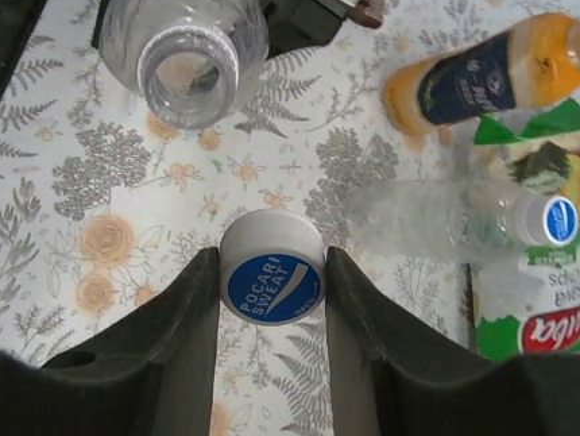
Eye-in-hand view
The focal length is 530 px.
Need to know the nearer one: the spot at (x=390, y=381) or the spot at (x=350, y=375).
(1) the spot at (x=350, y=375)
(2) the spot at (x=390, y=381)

(2) the spot at (x=390, y=381)

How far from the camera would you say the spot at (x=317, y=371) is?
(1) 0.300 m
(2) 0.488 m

(2) 0.488 m

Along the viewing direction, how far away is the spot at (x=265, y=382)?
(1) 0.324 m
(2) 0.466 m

(2) 0.466 m

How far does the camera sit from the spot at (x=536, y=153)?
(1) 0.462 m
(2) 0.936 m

(1) 0.462 m

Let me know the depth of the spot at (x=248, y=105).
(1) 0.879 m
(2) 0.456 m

(2) 0.456 m

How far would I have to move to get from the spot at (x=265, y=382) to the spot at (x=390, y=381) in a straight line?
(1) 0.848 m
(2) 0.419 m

(2) 0.419 m

